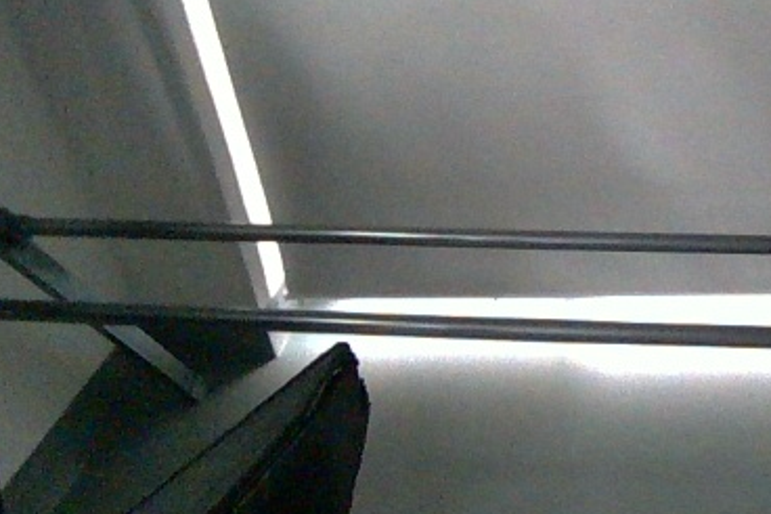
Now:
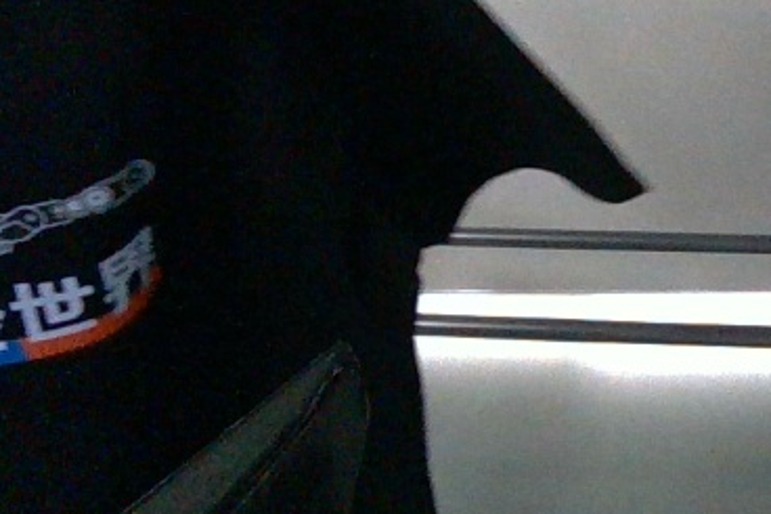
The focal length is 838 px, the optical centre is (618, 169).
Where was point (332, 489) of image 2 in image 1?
on the gripper
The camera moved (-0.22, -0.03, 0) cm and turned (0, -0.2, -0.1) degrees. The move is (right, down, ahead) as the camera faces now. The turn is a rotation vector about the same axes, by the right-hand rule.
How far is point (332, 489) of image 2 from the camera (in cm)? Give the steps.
Same point in image 1: it moves with the camera, so can't triangulate
Estimated depth ≈ 9.2 cm
